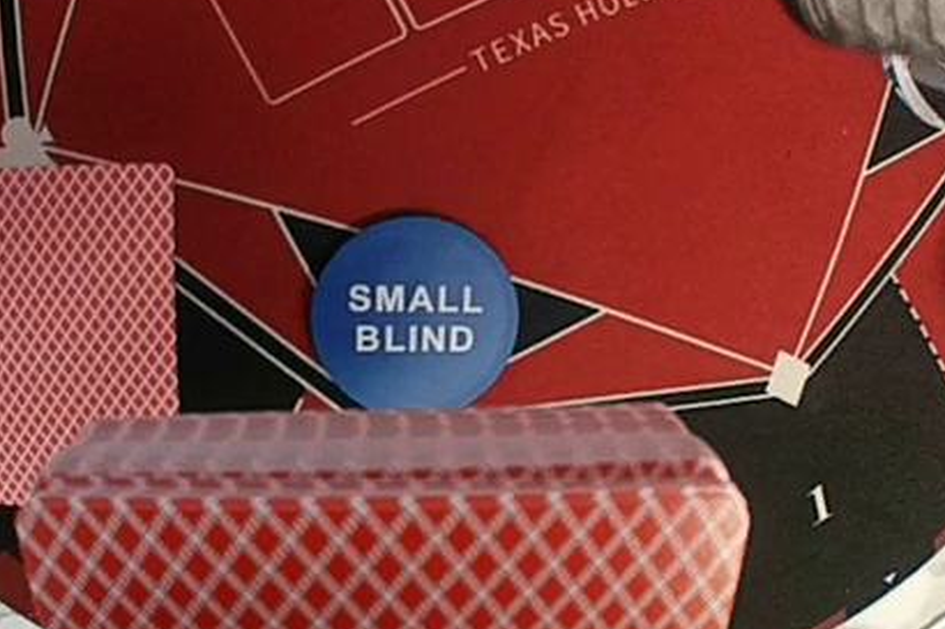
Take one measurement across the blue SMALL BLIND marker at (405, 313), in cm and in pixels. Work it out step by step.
Real span ≈ 4.9 cm
Opposite edges: (312, 313), (519, 313)
Apparent span = 519 - 312 = 207 px
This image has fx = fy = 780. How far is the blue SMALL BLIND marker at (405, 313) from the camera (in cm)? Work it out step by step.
Depth = focal length × real span / apparent span = 780 × 4.9 / 207 = 18.5 cm
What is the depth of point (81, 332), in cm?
18.0
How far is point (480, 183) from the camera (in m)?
0.175
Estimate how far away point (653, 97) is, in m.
0.171
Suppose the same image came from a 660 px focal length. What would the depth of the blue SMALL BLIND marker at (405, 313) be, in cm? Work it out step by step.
Depth = focal length × real span / apparent span = 660 × 4.9 / 207 = 15.6 cm
